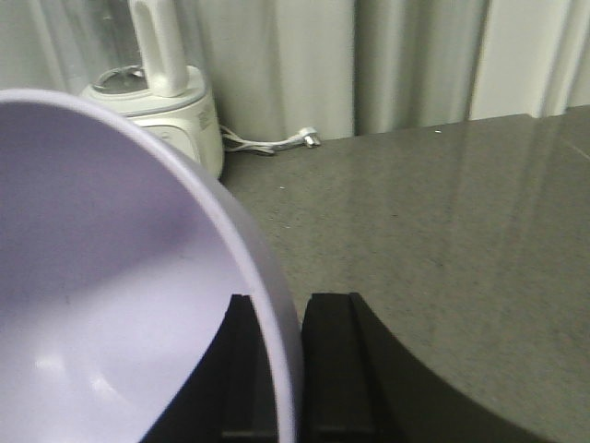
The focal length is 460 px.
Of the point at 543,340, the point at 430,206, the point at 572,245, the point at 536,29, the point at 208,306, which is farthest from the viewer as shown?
the point at 536,29

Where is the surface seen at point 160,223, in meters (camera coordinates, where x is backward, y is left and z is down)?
(-0.150, 0.044, 0.005)

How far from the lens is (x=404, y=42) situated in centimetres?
82.2

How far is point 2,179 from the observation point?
0.14 metres

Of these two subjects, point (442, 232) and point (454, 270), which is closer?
point (454, 270)

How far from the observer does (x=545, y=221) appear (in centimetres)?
63.9

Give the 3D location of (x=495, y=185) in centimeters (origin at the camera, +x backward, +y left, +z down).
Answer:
(-72.4, -31.5, -3.5)

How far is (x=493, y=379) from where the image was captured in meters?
0.45

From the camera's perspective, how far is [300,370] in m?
0.09

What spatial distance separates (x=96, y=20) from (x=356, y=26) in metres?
0.42

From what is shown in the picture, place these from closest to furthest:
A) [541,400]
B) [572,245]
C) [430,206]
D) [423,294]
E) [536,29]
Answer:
[541,400] < [423,294] < [572,245] < [430,206] < [536,29]

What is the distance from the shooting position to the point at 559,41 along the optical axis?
81.8 cm

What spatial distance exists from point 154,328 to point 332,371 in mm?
96

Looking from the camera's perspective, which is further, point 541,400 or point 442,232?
point 442,232

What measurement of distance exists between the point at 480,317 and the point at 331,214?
0.26m

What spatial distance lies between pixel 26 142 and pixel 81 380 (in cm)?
8.9

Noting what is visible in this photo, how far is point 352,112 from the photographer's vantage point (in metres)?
0.87

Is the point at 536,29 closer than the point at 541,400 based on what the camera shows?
No

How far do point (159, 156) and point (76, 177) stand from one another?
0.06 meters

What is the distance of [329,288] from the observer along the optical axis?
22.33 inches

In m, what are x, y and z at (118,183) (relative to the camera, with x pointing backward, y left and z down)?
(-0.142, 0.055, -0.007)

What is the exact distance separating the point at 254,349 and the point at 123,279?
92mm

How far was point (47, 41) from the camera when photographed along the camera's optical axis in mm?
761
